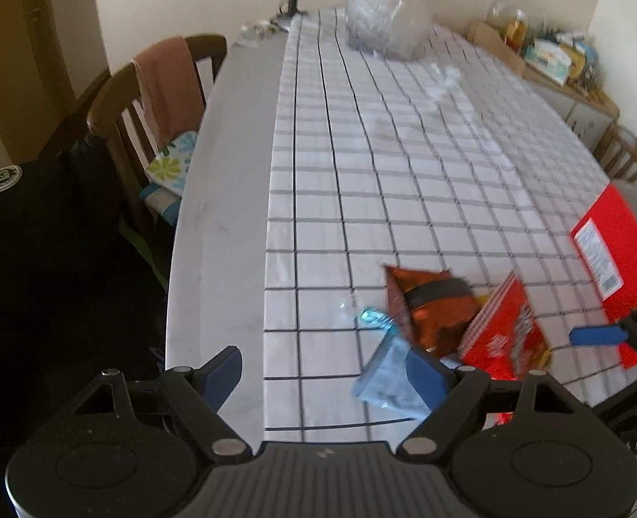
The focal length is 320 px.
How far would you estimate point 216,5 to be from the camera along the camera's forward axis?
0.727m

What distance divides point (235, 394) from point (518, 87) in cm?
91.7

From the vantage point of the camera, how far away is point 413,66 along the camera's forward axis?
1.984 feet

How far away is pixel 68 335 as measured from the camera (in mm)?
363

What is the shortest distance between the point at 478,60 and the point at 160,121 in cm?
83.7

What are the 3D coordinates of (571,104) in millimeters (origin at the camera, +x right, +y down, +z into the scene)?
(842, -535, 751)

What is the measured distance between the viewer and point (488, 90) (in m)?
0.597

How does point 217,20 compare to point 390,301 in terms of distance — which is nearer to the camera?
point 390,301

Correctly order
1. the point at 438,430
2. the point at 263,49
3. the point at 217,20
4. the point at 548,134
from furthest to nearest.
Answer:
the point at 217,20 → the point at 263,49 → the point at 548,134 → the point at 438,430

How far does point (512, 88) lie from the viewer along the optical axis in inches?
25.32

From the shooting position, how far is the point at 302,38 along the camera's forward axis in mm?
637

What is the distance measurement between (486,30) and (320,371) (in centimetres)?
114.3

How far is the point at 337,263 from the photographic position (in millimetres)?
291

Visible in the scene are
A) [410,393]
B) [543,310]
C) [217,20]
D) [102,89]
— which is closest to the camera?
[410,393]

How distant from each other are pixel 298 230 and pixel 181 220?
12.0 cm

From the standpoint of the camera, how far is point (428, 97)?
511 mm

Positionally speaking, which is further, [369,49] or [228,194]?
[369,49]

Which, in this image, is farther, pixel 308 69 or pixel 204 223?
pixel 308 69

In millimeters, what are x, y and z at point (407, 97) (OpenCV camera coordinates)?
(153, -280, 499)

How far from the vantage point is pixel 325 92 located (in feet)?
1.580

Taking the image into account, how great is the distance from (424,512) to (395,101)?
548 millimetres

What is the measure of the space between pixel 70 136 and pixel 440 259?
8.093ft

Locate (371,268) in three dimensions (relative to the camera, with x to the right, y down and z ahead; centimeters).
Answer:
(4.8, 0.9, 29.1)
